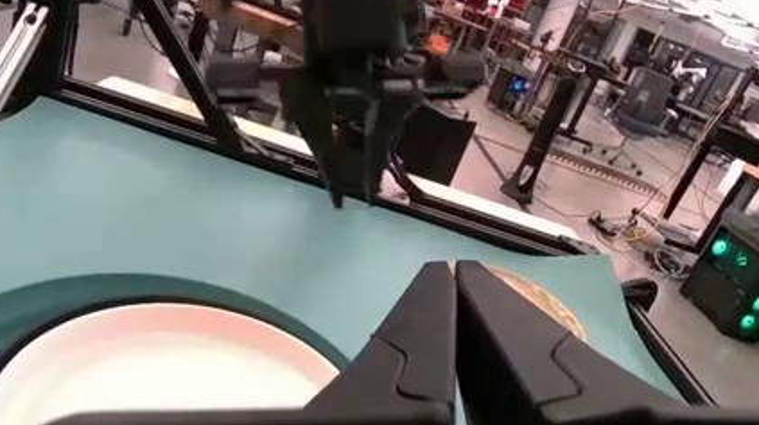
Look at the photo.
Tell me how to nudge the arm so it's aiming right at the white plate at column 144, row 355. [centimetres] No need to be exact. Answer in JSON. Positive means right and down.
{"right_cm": -15, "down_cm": 14}
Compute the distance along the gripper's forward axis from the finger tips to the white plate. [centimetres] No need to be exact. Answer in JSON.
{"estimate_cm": 18}
